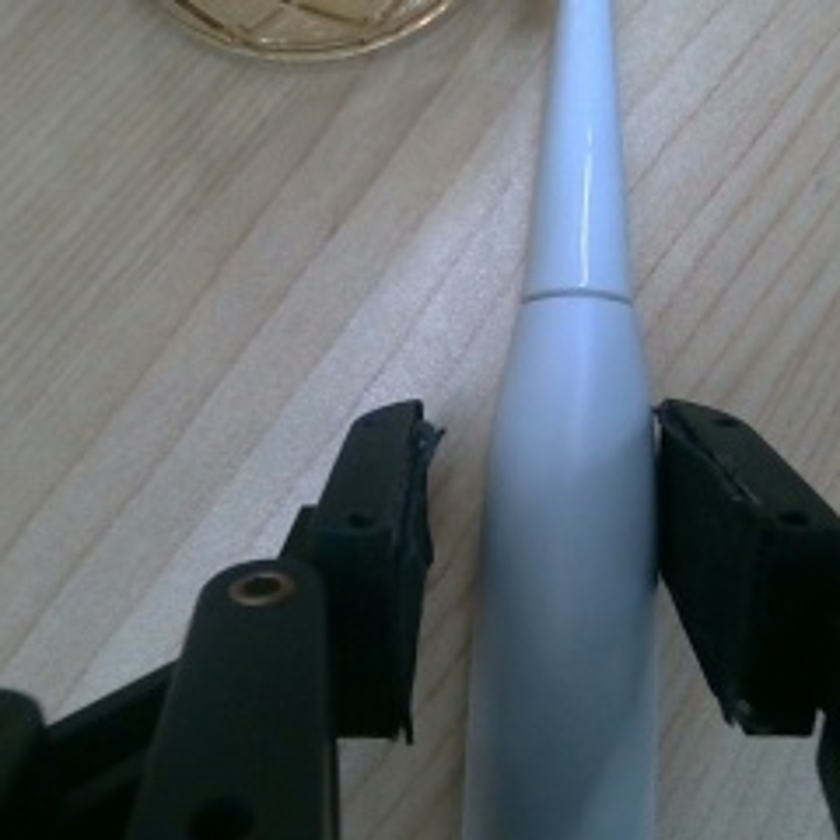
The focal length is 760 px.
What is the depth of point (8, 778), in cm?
5.1
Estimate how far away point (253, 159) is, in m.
0.122
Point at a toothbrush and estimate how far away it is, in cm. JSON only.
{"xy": [572, 439], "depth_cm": 8.7}
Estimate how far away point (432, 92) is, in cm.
12.3
